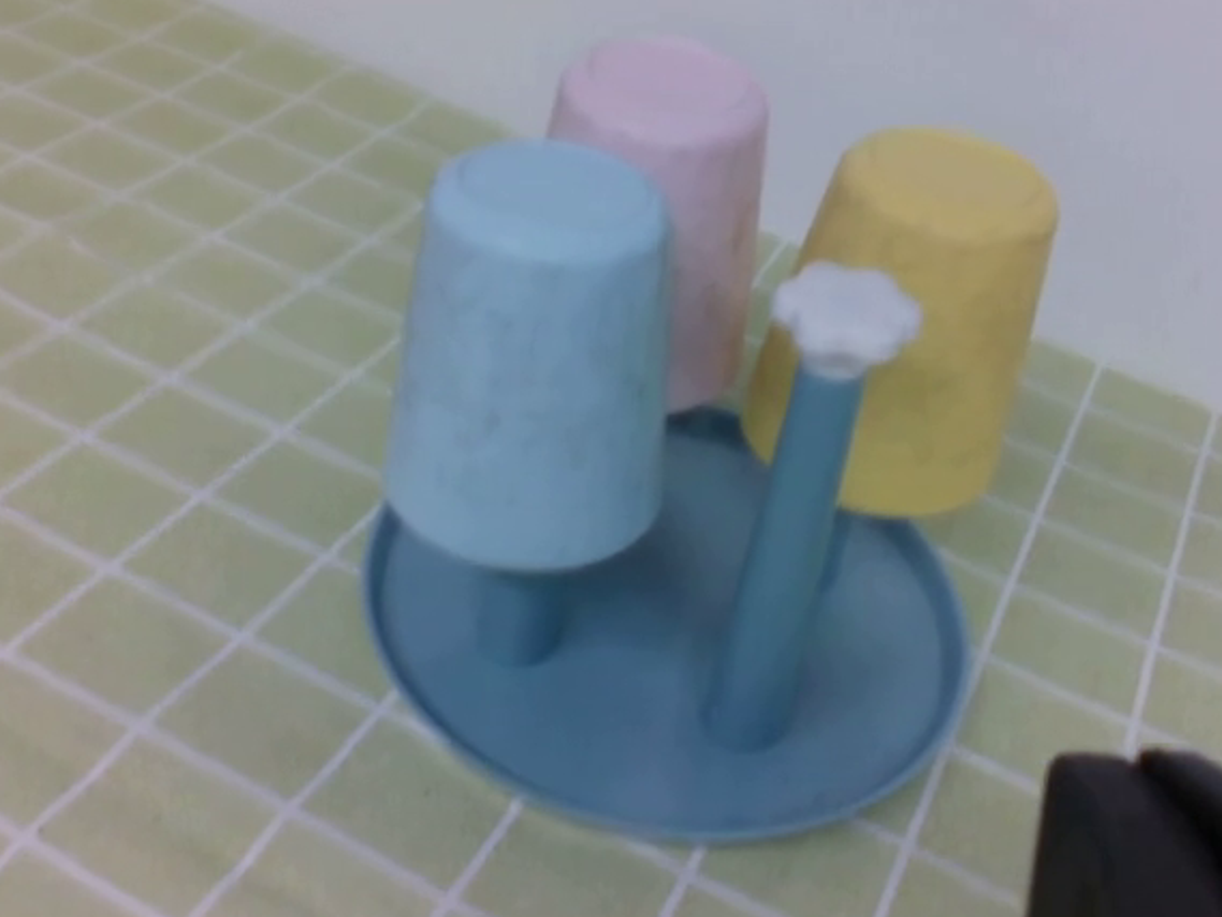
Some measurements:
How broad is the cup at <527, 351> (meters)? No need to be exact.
0.06m
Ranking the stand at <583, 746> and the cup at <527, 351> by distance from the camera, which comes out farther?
the stand
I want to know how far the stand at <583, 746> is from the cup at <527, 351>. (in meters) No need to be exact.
0.13m
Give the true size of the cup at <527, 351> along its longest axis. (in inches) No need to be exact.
4in
